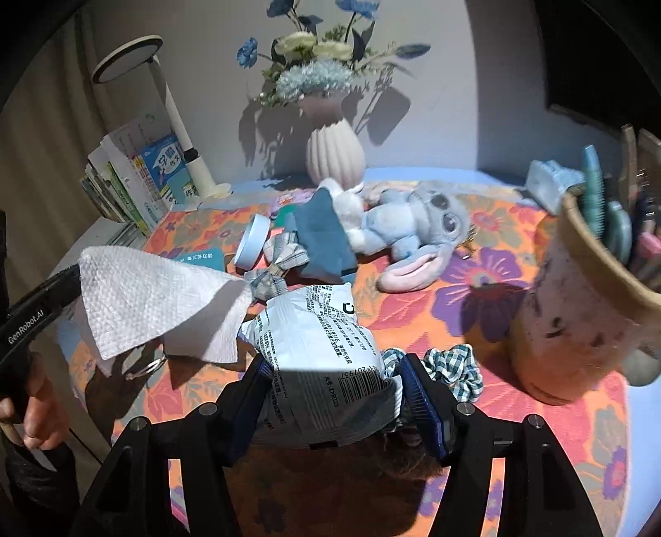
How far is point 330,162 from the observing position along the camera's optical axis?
1.091 ft

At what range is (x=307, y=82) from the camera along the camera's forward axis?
0.793ft

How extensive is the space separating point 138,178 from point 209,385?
53.8 cm

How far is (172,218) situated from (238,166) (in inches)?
8.18

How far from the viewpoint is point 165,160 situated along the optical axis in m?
0.465

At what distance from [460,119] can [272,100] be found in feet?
1.035

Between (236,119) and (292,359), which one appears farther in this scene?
(236,119)

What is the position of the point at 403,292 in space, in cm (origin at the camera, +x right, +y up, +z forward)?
(6.3, 0.1, 22.5)

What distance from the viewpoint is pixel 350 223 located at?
212mm

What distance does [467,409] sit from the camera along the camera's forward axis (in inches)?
2.69

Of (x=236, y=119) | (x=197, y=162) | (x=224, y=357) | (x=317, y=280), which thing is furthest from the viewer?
(x=197, y=162)

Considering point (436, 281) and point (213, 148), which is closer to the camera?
point (436, 281)

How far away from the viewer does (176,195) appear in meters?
0.527

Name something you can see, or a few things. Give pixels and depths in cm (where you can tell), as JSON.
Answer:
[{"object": "white tissue", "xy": [157, 301]}, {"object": "soft printed packet", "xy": [322, 339], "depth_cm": 10.7}]

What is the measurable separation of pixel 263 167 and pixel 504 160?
1.692 ft

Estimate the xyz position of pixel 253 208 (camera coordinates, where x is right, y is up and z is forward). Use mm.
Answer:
(-141, 148, 417)

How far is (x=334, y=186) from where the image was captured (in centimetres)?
22.1

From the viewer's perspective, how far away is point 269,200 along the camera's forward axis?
42.5 cm
